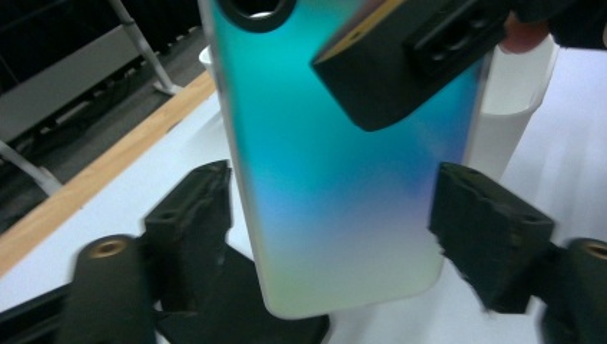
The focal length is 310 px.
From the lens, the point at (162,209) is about 72 millimetres away.
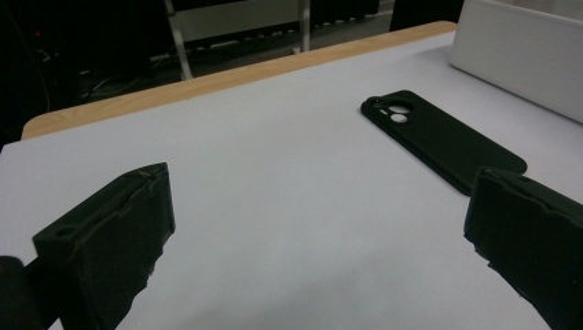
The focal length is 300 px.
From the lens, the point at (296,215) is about 244 millimetres away.
